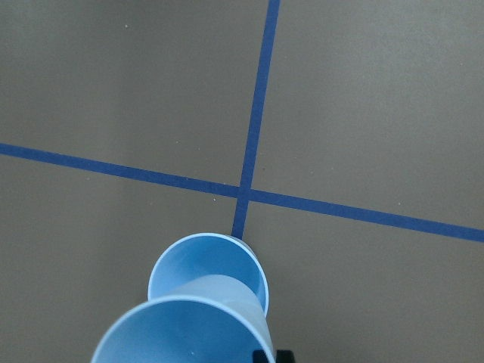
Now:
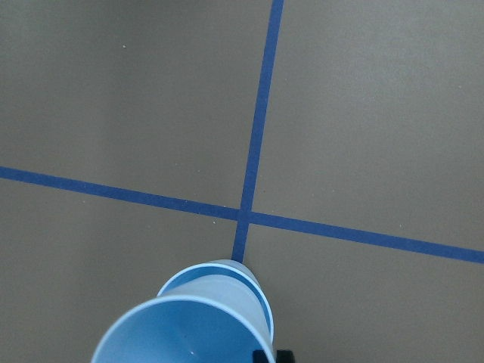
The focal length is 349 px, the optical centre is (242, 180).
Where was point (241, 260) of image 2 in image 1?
[240, 236]
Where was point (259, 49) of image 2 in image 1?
[259, 28]
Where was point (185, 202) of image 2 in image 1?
[186, 179]
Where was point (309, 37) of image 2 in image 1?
[309, 15]
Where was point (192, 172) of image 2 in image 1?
[192, 150]
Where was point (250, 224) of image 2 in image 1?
[250, 202]
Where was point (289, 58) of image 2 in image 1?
[289, 36]
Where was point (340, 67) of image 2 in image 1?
[340, 45]
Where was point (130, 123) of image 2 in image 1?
[132, 102]
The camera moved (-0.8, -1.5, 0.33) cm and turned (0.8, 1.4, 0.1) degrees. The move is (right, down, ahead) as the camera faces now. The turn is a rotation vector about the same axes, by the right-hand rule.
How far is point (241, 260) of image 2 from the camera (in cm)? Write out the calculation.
In image 1: (240, 236)
Lens distortion: small
With the camera's turn undone = (240, 236) rotated by (-0.8, -1.4, -0.1) degrees = (232, 241)
Parallax in y = 241 - 260 = -19 px
Pixels from centre = 241 - 180 = 61 px
Depth = (focal length * move down - pixels from centre * move ahead) / parallax = (349 * (-1.5) - 61 * 0.33) / (-19) = (-523.5 - 20.13) / (-19) = -543.63 / (-19) = 28.6 cm
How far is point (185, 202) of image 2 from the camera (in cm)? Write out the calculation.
In image 1: (186, 179)
Lens distortion: small
With the camera's turn undone = (186, 179) rotated by (-0.8, -1.4, -0.1) degrees = (177, 184)
Parallax in y = 184 - 202 = -18 px
Pixels from centre = 184 - 180 = 4 px
Depth = (focal length * move down - pixels from centre * move ahead) / parallax = (349 * (-1.5) - 4 * 0.33) / (-18) = (-523.5 - 1.32) / (-18) = -524.82 / (-18) = 29.2 cm
